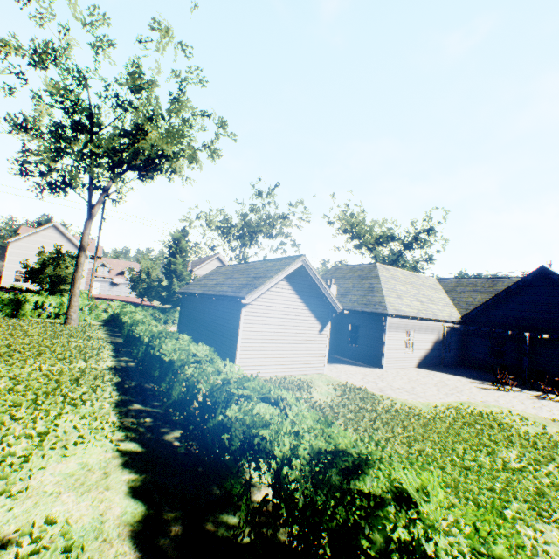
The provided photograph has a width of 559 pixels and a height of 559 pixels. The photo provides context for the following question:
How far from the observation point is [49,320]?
912 inches

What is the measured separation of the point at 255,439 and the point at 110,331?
20945 millimetres

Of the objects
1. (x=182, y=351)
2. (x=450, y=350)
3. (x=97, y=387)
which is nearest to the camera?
(x=182, y=351)

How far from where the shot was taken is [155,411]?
755cm

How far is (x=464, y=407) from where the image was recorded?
11266 mm

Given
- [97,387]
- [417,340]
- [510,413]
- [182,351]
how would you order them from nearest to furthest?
[182,351] → [97,387] → [510,413] → [417,340]

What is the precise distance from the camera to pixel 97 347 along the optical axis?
538 inches

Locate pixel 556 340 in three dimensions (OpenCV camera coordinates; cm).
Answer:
(1584, 347, 1596)

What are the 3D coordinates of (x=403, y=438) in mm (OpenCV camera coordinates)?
(3455, 4400, 7758)

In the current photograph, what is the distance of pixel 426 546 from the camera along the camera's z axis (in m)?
2.21

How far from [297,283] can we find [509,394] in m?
12.3

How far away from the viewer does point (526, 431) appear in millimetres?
9266

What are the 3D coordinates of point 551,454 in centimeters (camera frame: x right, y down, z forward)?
(748, 481, 768)

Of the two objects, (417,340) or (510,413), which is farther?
(417,340)

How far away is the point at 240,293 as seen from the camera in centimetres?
1219

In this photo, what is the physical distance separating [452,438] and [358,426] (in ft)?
8.63

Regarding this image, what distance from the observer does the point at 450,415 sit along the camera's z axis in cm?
998

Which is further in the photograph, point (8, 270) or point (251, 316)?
point (8, 270)

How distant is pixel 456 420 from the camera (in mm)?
9492

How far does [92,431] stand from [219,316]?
8.35 m

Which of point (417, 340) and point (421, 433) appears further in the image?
point (417, 340)

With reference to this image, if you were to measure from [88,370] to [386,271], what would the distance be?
72.1ft

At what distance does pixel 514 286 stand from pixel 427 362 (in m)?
8.35
